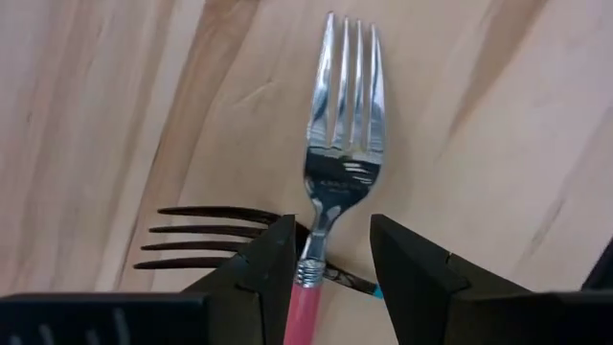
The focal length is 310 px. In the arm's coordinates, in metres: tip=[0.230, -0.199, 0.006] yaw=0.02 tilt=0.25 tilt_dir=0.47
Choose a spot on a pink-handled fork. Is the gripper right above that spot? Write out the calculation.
Pink-handled fork: at (337, 144)
Spot straight below the gripper: (334, 226)
Gap right in the picture ≈ 0.001 m
Gap up in the picture ≈ 0.030 m
Picture right, in the arm's axes = (cos(yaw), sin(yaw)) = (cos(0.02), sin(0.02)) = (1.000, 0.020)
Picture up, in the arm's axes = (-sin(yaw), cos(yaw)) = (-0.020, 1.000)
Move = gap right · picture right + gap up · picture up = 0.001 · (1.000, 0.020) + 0.030 · (-0.020, 1.000) = (0.000, 0.030) m
Goal = tip + move = (0.230, -0.199) + (0.000, 0.030) = (0.230, -0.169) m
Distance to move = √(0.000² + 0.030²) = 0.030 m
Lined up (within 0.02 m)? 0.030 ≥ 0.02, so no
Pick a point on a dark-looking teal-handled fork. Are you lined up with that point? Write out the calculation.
Dark-looking teal-handled fork: at (213, 245)
Spot straight below the gripper: (334, 226)
Gap right in the picture ≈ -0.044 m
Gap up in the picture ≈ -0.008 m
Picture right, in the arm's axes = (cos(yaw), sin(yaw)) = (cos(0.02), sin(0.02)) = (1.000, 0.020)
Picture up, in the arm's axes = (-sin(yaw), cos(yaw)) = (-0.020, 1.000)
Move = gap right · picture right + gap up · picture up = -0.044 · (1.000, 0.020) + (-0.008) · (-0.020, 1.000) = (-0.044, -0.009) m
Goal = tip + move = (0.230, -0.199) + (-0.044, -0.009) = (0.186, -0.208) m
Distance to move = √((-0.044)² + (-0.009)²) = 0.045 m
Lined up (within 0.02 m)? 0.045 ≥ 0.02, so no
